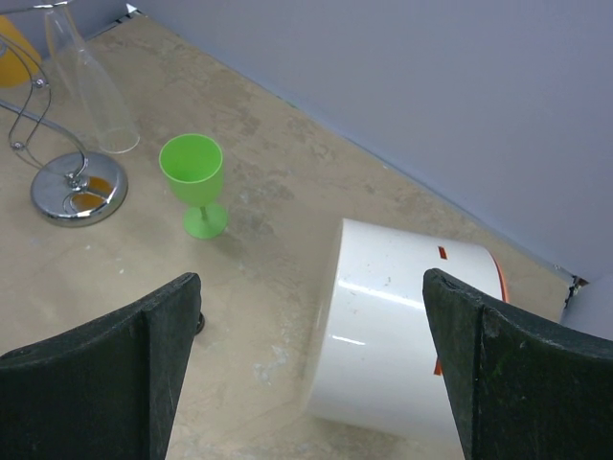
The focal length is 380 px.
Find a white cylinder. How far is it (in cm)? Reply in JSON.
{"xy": [402, 335], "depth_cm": 34.1}
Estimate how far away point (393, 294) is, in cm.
35.3
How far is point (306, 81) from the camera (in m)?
0.764
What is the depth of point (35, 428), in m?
0.063
